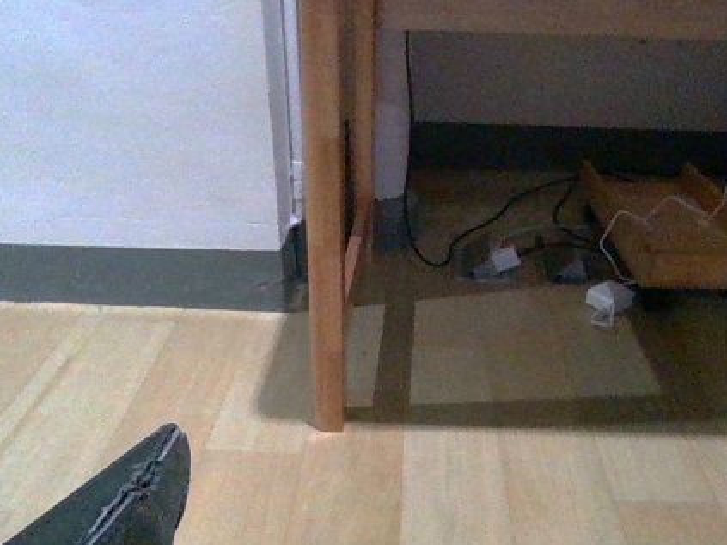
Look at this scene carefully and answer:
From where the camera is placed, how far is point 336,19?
637mm

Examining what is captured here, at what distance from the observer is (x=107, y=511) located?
78 mm

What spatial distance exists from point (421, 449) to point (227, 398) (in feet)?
0.885

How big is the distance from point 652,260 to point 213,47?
758 mm

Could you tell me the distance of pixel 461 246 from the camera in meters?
1.305

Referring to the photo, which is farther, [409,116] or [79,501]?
[409,116]

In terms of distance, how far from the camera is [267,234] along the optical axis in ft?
3.997

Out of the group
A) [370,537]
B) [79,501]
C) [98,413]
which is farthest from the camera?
[98,413]

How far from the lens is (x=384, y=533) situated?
0.712 metres

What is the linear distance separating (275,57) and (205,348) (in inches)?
17.76

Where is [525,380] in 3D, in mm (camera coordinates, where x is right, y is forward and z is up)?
(227, 944, -152)

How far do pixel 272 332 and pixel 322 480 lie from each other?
31.6cm

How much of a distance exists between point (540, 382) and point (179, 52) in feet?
2.389

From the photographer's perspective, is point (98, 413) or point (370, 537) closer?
point (370, 537)

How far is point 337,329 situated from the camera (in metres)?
0.781

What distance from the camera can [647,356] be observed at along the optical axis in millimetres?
988

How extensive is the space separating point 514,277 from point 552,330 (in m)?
0.171

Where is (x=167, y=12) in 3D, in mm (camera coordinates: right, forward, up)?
(-287, 1044, 380)

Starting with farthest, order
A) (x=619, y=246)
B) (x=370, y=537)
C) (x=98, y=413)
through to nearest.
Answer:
(x=619, y=246) → (x=98, y=413) → (x=370, y=537)

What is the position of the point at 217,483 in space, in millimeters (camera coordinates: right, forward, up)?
(-166, 778, -241)

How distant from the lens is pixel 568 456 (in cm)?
81.3

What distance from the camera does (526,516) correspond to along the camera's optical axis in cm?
73.0
